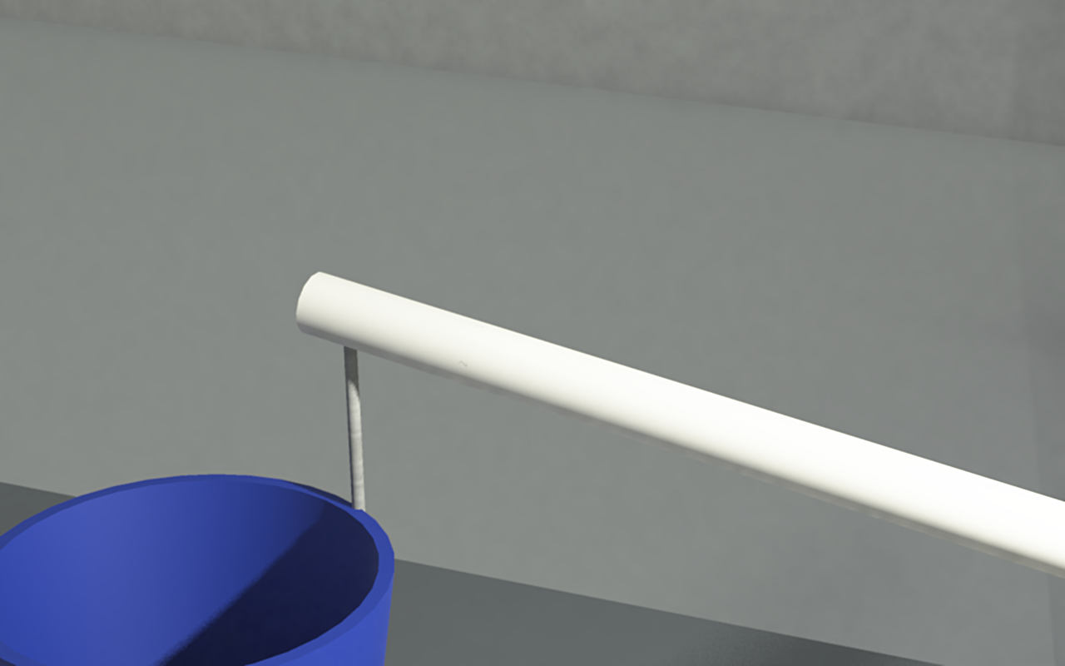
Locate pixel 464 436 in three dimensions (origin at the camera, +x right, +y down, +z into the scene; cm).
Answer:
(-8.8, 13.4, 272.3)

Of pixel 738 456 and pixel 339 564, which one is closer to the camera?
pixel 738 456

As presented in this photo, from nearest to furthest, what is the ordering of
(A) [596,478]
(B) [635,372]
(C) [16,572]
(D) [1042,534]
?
(D) [1042,534] → (B) [635,372] → (C) [16,572] → (A) [596,478]

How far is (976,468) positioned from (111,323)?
127.3 centimetres

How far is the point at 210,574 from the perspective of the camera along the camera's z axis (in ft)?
1.463

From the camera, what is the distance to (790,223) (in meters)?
3.444

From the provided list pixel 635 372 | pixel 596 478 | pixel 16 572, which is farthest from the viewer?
pixel 596 478

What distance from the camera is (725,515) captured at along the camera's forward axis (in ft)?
8.249

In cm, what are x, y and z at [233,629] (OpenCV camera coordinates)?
(-6.4, 6.3, 44.9)

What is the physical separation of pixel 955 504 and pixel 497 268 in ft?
9.574

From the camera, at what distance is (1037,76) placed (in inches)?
148.49

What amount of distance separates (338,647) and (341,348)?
2.621m

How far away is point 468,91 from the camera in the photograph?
163.92 inches

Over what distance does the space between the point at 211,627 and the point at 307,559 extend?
0.029 m

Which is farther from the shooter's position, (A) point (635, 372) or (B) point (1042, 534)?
(A) point (635, 372)

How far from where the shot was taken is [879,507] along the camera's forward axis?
0.368 m

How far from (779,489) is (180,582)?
2.168m

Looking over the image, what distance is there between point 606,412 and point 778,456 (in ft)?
0.110

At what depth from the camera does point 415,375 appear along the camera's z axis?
2902 mm

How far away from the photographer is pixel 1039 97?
12.415ft

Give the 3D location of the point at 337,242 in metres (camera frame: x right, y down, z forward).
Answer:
(-0.314, -0.145, 3.390)

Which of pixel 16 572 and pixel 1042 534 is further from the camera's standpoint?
pixel 16 572

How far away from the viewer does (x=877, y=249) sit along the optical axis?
3.329 meters
